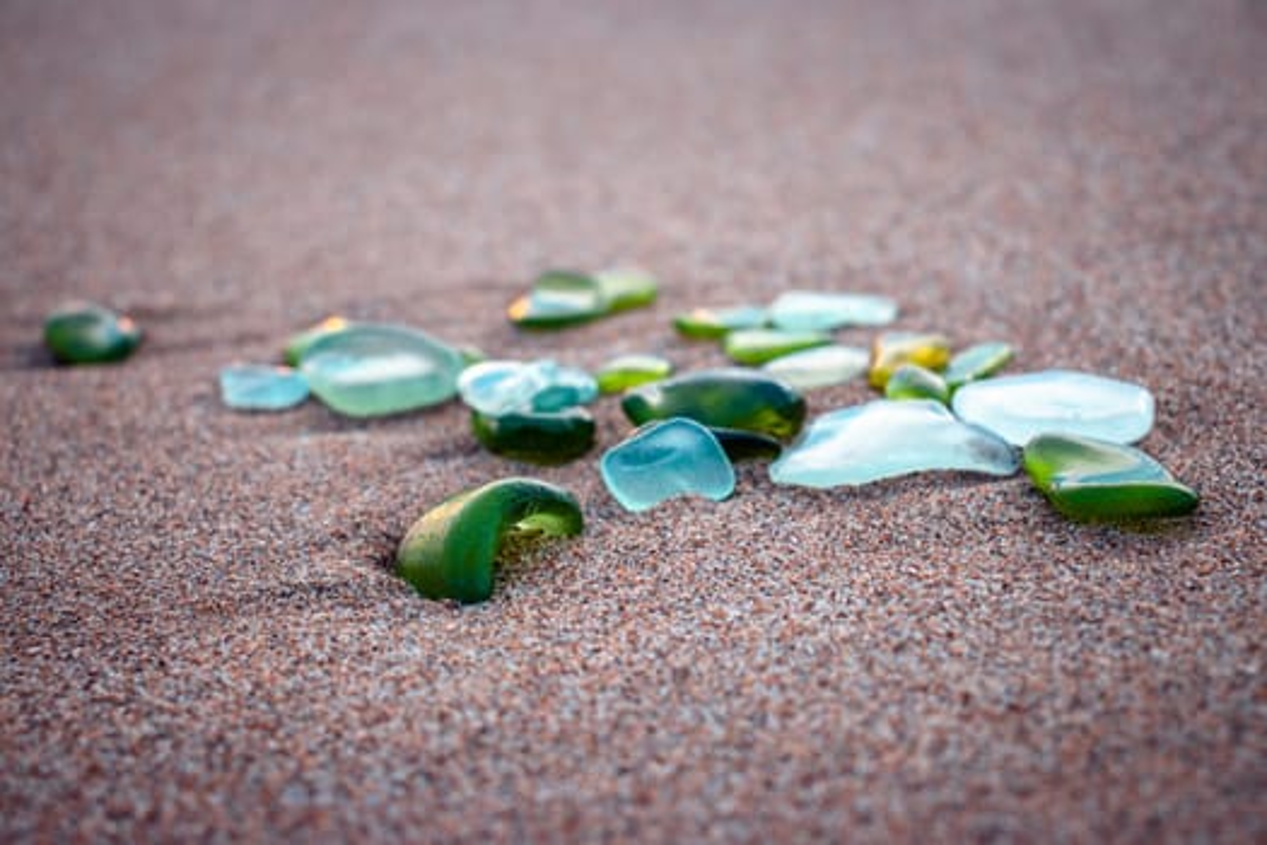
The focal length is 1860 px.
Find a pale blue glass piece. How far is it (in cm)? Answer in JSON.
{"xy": [889, 445], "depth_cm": 26.1}
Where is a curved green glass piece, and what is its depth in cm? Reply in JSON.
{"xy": [481, 534], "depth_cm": 24.0}
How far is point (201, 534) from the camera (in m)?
0.257
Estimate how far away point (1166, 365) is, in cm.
28.6
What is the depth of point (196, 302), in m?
0.343
